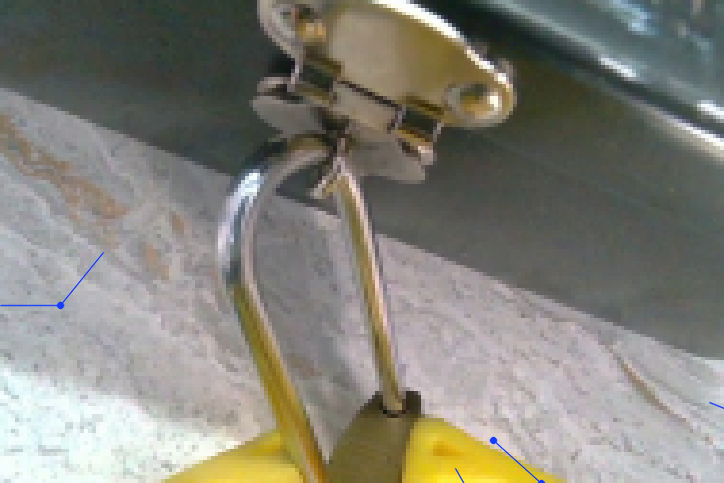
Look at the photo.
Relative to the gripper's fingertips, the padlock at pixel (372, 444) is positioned 0.4 centimeters to the right, 0.3 centimeters up and 0.0 centimeters forward.
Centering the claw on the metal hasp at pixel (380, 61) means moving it 0.2 centimeters to the right and 6.7 centimeters up.
